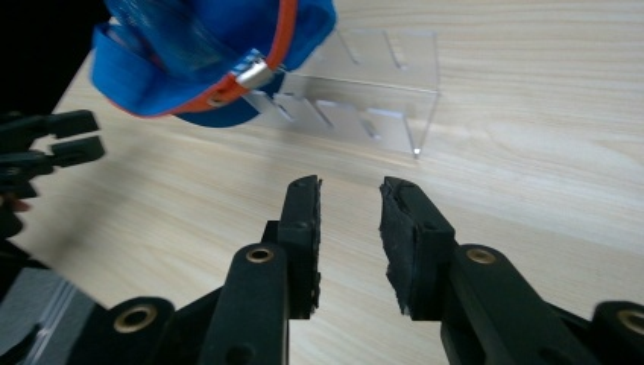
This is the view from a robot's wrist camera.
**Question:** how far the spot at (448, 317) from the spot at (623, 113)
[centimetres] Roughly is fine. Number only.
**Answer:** 24

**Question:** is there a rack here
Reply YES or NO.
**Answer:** YES

